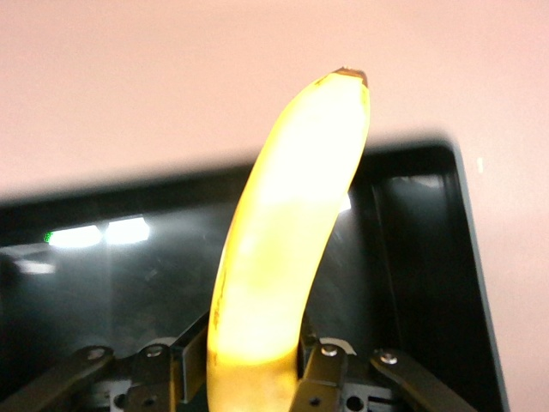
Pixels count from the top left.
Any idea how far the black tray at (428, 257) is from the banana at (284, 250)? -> Roughly 5.5 in in a straight line.
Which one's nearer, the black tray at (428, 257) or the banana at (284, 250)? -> That's the banana.
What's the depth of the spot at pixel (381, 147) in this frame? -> The camera is 7.2 in from the spot at pixel (381, 147).
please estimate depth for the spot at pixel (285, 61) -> It's roughly 10.6 in from the lens.
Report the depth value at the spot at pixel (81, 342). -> The spot at pixel (81, 342) sits about 9.6 in away.
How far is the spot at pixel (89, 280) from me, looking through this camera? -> Close to 9.7 in.
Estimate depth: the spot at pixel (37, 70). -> I'd say 9.9 in.
